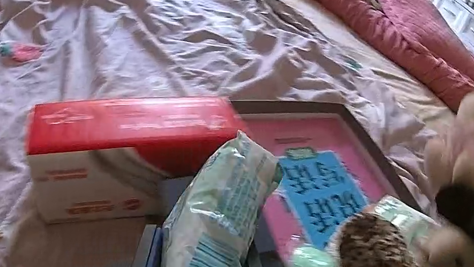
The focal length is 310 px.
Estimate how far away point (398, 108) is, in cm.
52.4
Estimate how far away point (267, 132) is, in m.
0.380
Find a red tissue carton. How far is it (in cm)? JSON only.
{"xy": [98, 158], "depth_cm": 21.6}
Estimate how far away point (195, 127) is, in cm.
24.9
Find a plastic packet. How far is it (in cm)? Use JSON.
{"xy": [208, 230], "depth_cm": 9.2}
